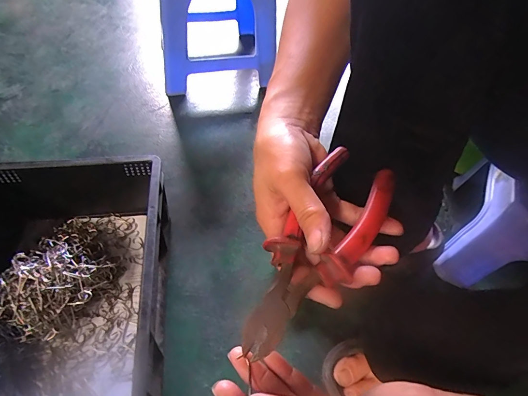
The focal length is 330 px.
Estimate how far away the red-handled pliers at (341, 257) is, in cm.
22.4
